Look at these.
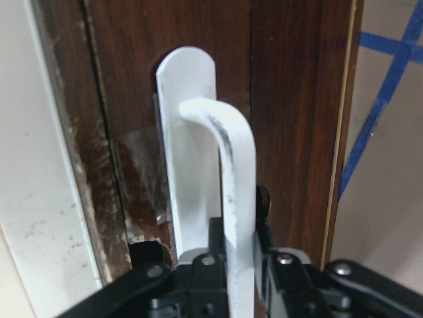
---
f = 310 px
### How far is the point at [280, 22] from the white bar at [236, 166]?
approx. 0.094 meters

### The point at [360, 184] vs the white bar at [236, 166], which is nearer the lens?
the white bar at [236, 166]

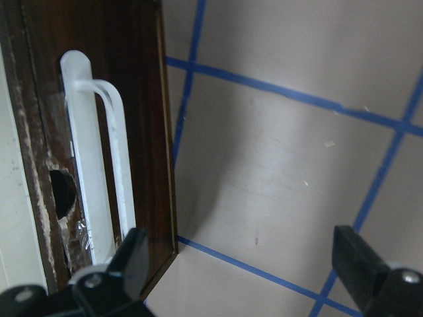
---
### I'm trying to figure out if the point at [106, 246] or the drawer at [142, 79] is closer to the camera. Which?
the point at [106, 246]

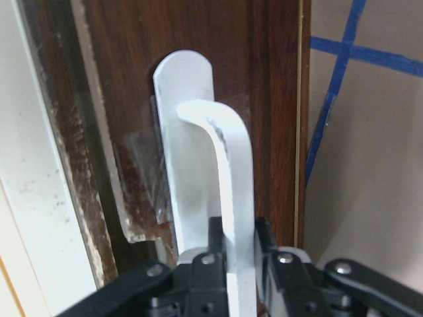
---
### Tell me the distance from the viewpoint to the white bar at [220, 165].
approx. 0.128 meters

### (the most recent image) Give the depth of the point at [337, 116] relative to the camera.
approx. 0.260 meters

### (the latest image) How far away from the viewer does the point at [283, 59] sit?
approx. 0.244 meters

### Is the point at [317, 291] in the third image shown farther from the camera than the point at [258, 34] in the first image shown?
no

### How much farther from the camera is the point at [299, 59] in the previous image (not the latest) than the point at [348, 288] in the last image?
0.229 meters

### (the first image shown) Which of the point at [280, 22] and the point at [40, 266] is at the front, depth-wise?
the point at [40, 266]

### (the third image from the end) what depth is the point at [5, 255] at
approx. 0.111 meters

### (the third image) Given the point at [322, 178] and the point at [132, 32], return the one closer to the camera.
the point at [132, 32]

